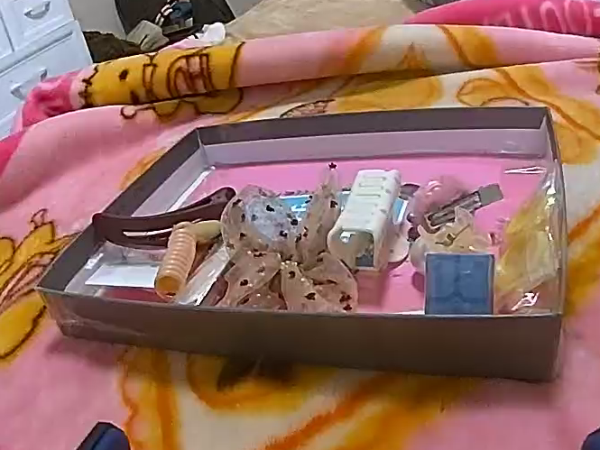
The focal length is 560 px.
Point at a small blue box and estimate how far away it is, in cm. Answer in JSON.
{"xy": [456, 277], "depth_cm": 24.4}
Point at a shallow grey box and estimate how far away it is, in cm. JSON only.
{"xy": [461, 346], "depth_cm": 23.4}
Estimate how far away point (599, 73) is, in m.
0.47
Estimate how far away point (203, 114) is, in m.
0.60
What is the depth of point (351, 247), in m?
0.29
